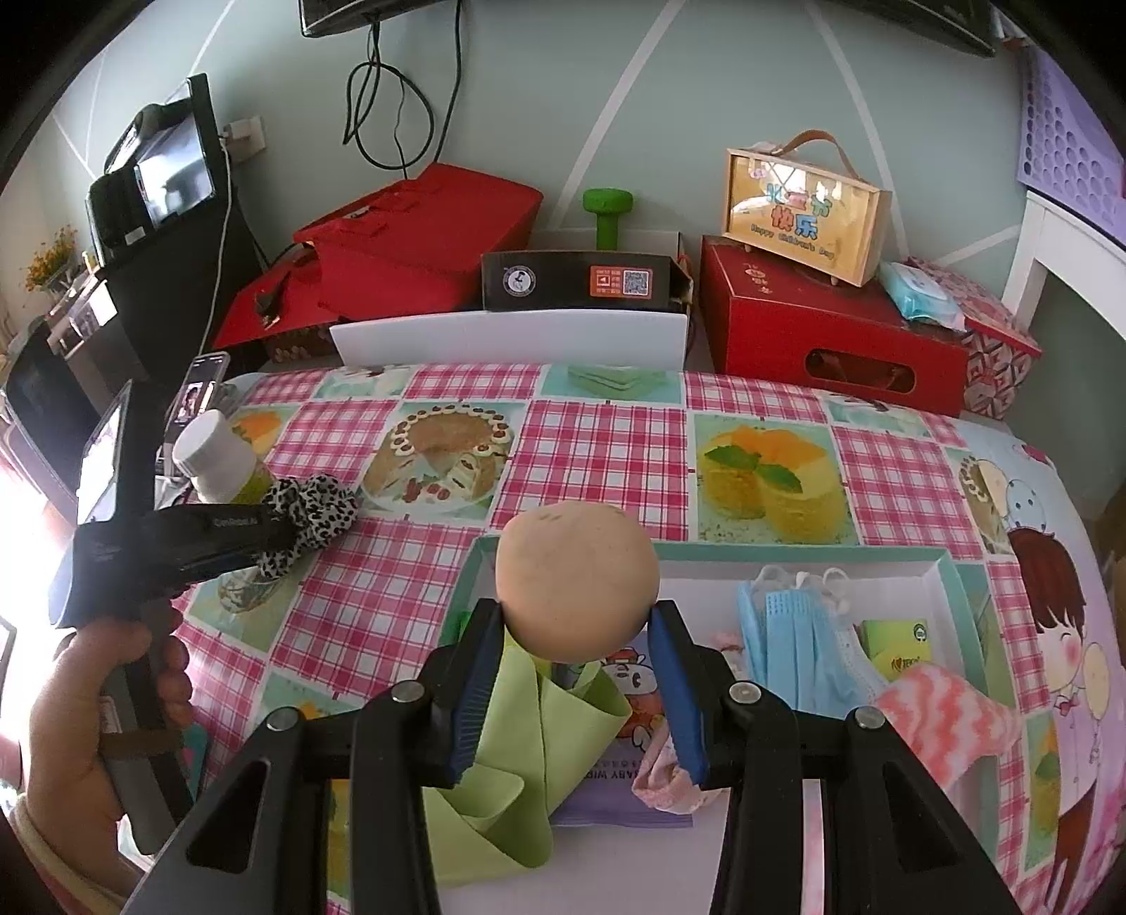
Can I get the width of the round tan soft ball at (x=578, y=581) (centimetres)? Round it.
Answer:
I'd say 5 cm.
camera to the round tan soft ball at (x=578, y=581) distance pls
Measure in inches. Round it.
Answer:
4 in, roughly.
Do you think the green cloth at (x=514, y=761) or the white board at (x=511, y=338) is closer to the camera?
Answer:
The green cloth is nearer.
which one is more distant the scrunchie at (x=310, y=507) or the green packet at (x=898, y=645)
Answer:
The scrunchie lies farther out.
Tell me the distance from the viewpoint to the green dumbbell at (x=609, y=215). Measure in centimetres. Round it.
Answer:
I'd say 51 cm.
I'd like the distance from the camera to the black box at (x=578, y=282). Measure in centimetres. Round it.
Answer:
Roughly 37 cm from the viewpoint.
